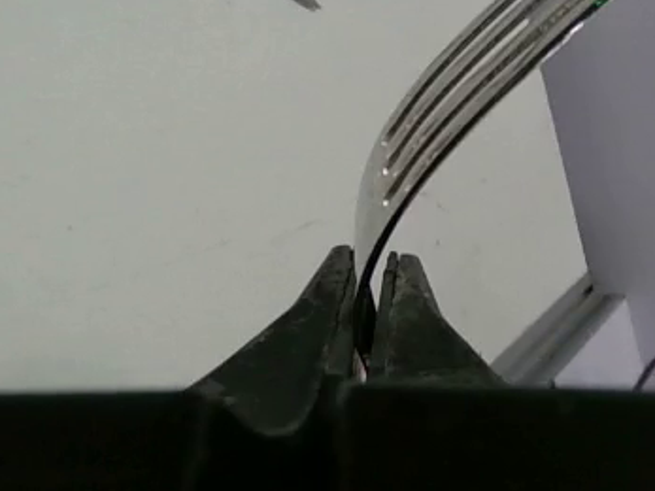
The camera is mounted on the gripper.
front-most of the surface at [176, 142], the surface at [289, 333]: surface at [289, 333]
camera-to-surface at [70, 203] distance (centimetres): 32.2
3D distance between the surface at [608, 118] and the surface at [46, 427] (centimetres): 72.0
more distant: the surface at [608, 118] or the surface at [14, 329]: surface at [608, 118]
